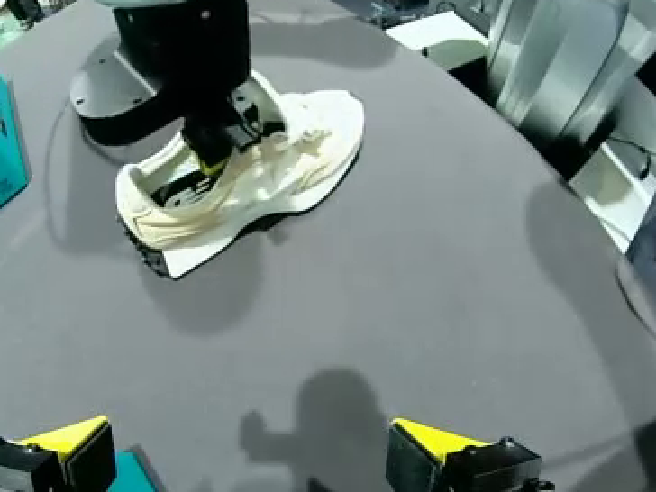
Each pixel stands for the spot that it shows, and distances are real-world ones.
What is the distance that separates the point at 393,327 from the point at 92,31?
0.797m

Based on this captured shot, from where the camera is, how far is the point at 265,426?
0.308 metres

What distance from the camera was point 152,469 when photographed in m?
0.279

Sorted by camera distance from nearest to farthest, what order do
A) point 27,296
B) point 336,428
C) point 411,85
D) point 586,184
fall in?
point 336,428
point 27,296
point 411,85
point 586,184

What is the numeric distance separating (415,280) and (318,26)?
1.521ft

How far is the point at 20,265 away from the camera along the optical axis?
1.180 ft

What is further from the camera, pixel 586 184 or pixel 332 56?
pixel 586 184

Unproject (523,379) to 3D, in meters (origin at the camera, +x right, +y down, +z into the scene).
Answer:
(0.207, 0.128, 0.339)

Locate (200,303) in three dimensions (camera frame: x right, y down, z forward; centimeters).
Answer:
(-12.4, 5.6, 35.6)

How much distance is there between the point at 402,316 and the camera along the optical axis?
36.3 cm

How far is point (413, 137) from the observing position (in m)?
0.466

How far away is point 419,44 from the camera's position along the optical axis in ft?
3.003

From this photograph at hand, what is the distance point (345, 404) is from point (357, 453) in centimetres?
4.7

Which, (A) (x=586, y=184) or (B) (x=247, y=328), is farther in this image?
(A) (x=586, y=184)

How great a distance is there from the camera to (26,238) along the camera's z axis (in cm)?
37.7

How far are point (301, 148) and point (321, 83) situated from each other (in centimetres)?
19.5

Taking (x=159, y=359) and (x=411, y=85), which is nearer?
(x=159, y=359)

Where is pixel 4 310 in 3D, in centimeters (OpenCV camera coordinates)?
(-38.6, 6.8, 33.2)

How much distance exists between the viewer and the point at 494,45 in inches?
30.00

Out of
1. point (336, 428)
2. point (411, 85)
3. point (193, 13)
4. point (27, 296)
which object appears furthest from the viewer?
point (411, 85)

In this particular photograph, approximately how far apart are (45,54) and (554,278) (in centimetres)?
97.2

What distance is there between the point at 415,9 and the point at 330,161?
6.835 ft

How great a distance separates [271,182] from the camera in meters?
0.355
